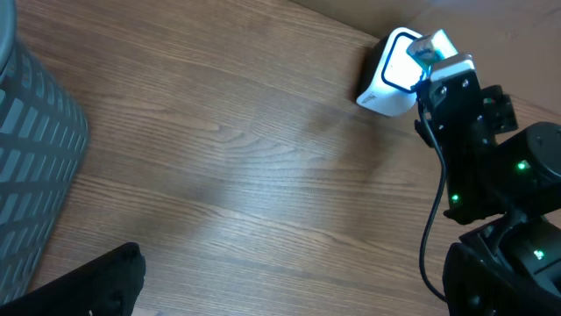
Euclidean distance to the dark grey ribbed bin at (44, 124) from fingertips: 27cm
